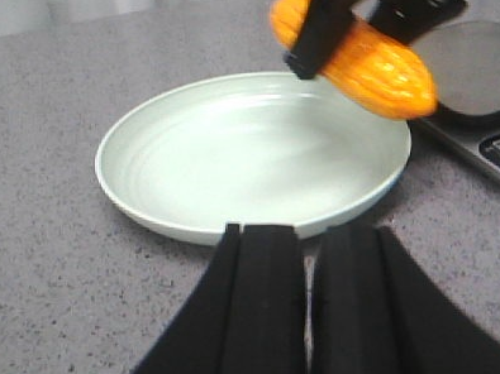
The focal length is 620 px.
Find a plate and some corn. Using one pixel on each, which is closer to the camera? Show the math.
Plate: pixel (258, 147), depth ≈ 43.1 cm
Corn: pixel (377, 71), depth ≈ 32.9 cm
Depths: 32.9 < 43.1
Answer: corn
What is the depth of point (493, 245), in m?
0.337
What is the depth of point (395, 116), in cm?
33.4
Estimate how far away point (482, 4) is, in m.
0.697
